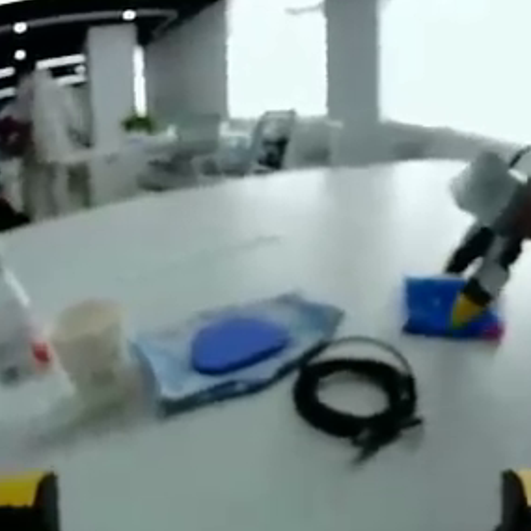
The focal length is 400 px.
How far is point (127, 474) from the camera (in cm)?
27.2
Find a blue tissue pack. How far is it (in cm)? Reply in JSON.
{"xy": [310, 323], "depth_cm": 44.0}
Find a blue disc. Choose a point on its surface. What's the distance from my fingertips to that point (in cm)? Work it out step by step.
Where the fingertips would meet: at (267, 464), depth: about 12.4 cm
Blue disc: at (235, 341), depth: about 41.1 cm
Ahead = object depth - fingertip depth = 41.1 - 12.4 = 28.7 cm
Right of the fingertips: about -3.8 cm
Down from the fingertips: about -2.0 cm
Distance = sqrt(ahead^2 + right^2 + down^2) = sqrt(28.7^2 + (-3.8)^2 + (-2.0)^2) = 29.0 cm
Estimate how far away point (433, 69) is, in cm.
221.1
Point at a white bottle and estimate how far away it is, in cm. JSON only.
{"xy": [17, 347], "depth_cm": 25.8}
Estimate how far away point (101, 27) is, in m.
4.105
